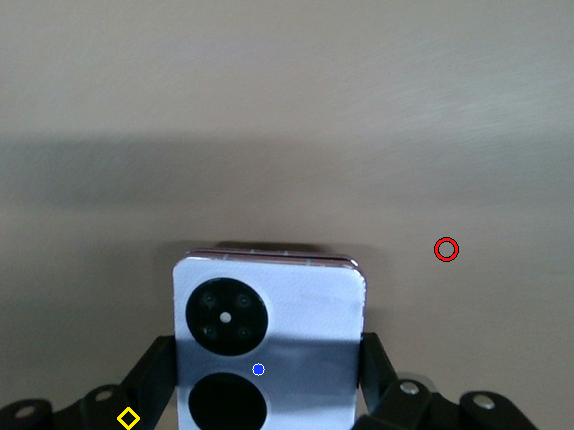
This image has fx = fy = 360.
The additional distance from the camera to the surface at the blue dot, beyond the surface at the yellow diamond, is 4.6 centimeters.
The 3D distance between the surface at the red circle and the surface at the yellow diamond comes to 13.8 centimeters.
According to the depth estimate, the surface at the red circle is 16.2 centimeters from the camera.
